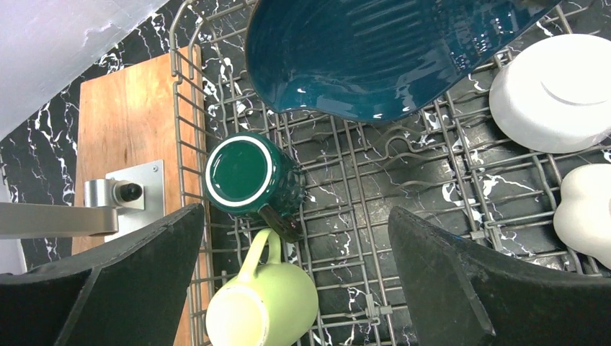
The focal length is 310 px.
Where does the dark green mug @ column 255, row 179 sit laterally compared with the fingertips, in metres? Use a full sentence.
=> The lateral offset of the dark green mug @ column 255, row 179 from the gripper fingertips is 0.039m to the left.
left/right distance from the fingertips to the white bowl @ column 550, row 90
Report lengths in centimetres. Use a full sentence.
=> The TCP must translate sideways to align with the white bowl @ column 550, row 90, by 21.5cm to the right.
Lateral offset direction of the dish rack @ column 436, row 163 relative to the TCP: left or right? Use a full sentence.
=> To line up with the dish rack @ column 436, row 163, the gripper must shift right.
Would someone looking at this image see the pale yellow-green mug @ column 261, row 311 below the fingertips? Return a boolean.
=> True.
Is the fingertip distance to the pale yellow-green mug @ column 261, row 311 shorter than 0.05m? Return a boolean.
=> False
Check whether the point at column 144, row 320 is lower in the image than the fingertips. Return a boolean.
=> True.
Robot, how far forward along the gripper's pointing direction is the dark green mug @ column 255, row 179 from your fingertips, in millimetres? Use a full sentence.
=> The dark green mug @ column 255, row 179 lies ahead of the gripper tips, along the gripper axis, by 100mm.
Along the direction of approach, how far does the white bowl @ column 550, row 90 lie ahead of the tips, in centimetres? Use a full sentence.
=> Along the tool axis, the white bowl @ column 550, row 90 sits beyond the tool tip by 14.1cm.
